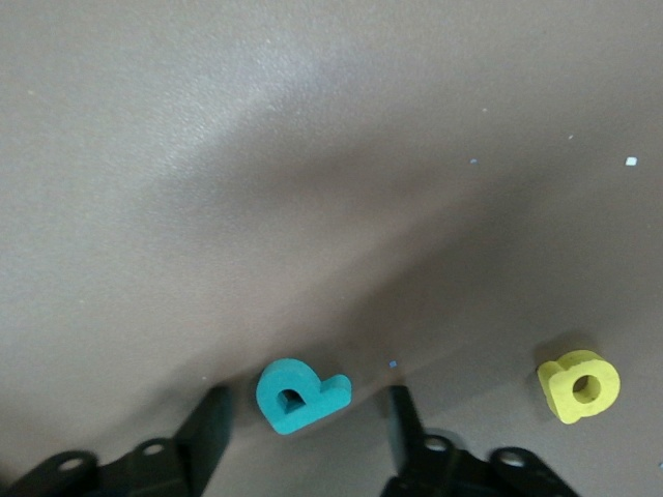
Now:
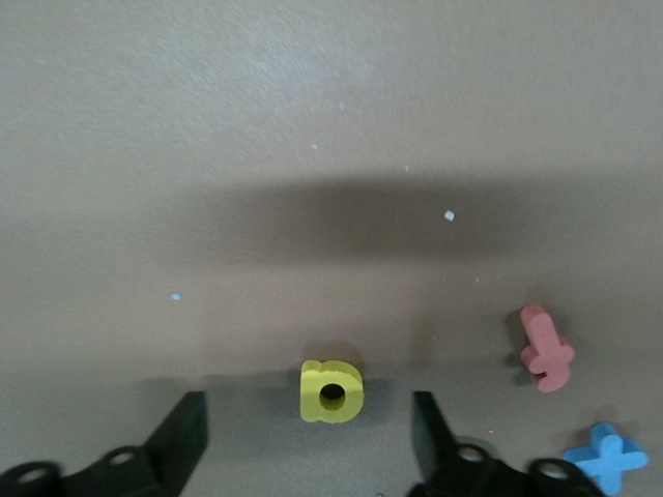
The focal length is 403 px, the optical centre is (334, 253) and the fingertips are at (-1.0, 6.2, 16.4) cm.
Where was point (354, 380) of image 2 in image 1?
[603, 363]
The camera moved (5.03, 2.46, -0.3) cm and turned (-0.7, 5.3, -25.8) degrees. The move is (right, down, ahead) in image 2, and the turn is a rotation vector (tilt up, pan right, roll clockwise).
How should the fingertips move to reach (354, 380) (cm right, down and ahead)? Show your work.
In image 1: (603, 363)
Lens distortion: small
Corrected for the turn = (603, 363) rotated by (0.7, -5.3, 25.8) degrees = (484, 445)
Shift in x = 484 − 354 = 130 px
Pixels from centre = 484 − 334 = 150 px
Depth = (focal length × move right − pixels from centre × move ahead) ÷ shift = (403 × 5.03 − 150 × (-0.3)) ÷ 130 = (2027.09 − (-45)) ÷ 130 = 2072.09 ÷ 130 = 15.9 cm
Right of the camera = (x − centre x) × depth ÷ focal length = (354 − 334) × 15.9 ÷ 403 = 0.8 cm
Down from the camera = (y − centre y) × depth ÷ focal length = (380 − 253) × 15.9 ÷ 403 = 5.0 cm
Offset = (right, down, depth) − fingertips = (0.8, 5.0, 15.9) − (-1.0, 6.2, 16.4) = (1.8, -1.2, -0.5) cm
Would the fingertips close on that exact spot? maybe
